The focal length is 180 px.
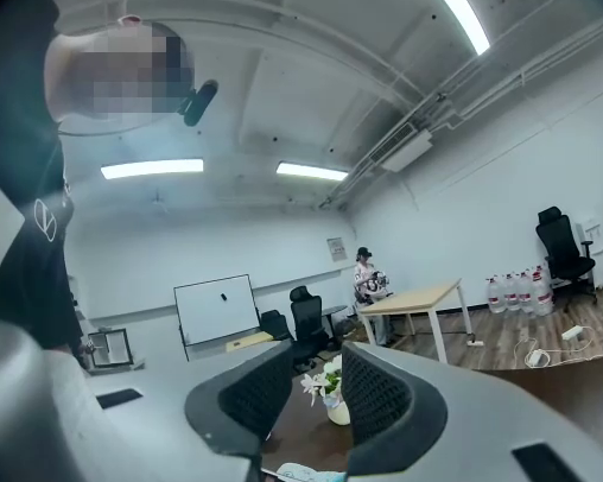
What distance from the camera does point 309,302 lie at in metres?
2.33

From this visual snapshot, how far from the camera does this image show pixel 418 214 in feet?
9.95

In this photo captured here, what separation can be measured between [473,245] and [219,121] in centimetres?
419.6

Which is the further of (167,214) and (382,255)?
(382,255)

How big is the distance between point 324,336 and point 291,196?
113.34 inches

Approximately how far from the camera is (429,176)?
2748 millimetres

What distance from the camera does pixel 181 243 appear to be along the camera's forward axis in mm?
2933

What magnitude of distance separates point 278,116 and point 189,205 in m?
2.26

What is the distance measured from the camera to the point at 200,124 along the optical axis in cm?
205.5

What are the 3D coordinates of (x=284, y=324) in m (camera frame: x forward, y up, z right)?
(3.113, -1.545, -0.339)

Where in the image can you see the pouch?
(303,481)

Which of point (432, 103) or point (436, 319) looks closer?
point (436, 319)

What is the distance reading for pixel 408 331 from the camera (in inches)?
96.84

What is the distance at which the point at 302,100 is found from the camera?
7.084ft

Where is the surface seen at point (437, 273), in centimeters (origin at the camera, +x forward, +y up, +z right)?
(273.9, -57.1, 250.4)

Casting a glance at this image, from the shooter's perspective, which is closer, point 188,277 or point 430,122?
point 430,122

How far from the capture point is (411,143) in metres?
2.39

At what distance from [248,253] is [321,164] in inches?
89.06
